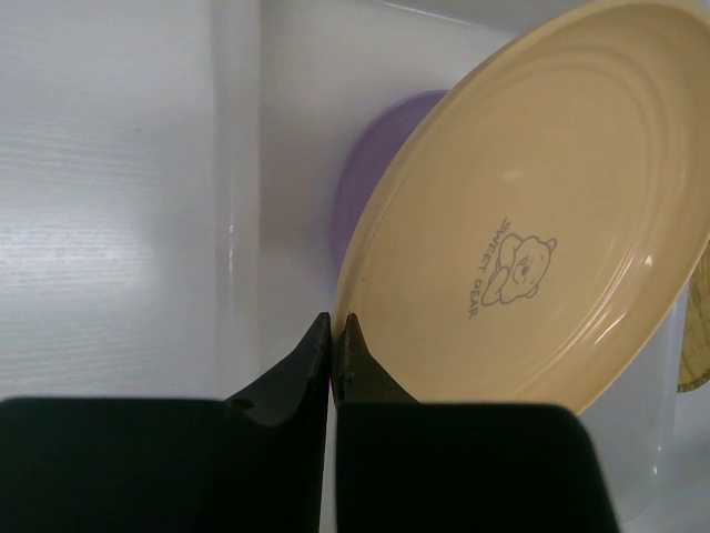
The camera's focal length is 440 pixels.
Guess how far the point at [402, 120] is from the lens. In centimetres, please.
31.6 cm
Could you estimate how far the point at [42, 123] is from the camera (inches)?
9.5 in
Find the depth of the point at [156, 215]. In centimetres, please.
27.0 cm
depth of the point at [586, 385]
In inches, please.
8.7 in
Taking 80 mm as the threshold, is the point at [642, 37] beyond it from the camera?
yes
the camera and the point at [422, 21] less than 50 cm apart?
yes
